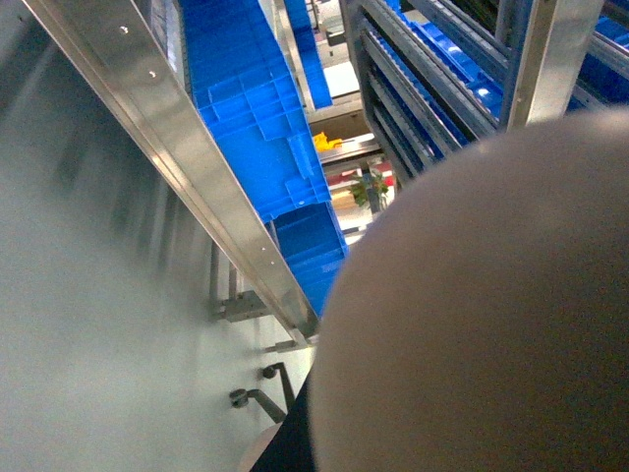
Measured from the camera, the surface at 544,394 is 2.3 in away.
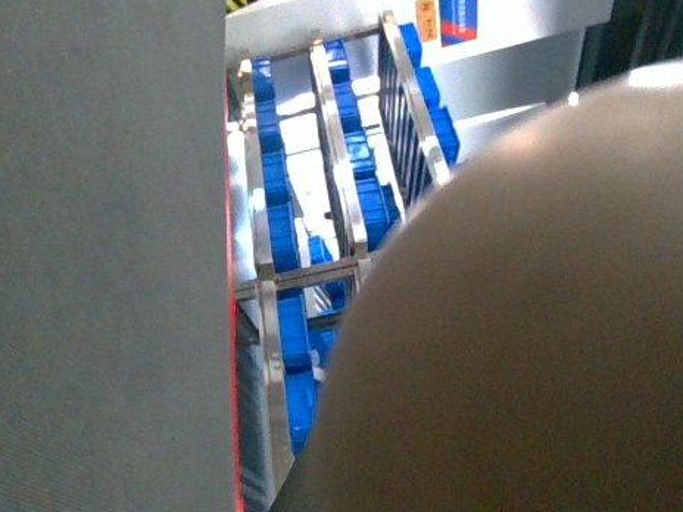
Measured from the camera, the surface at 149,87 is 23.9 in away.
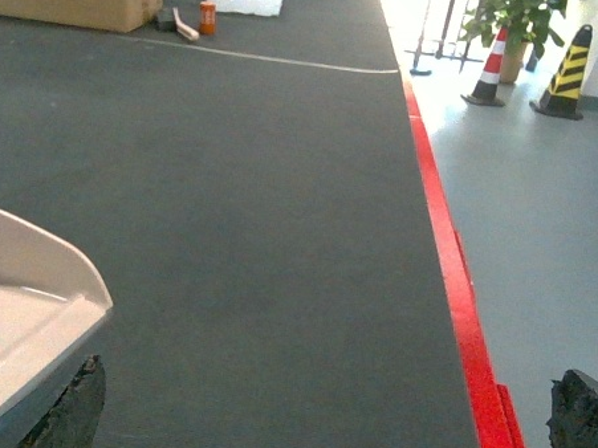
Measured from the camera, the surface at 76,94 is 39.2 in away.
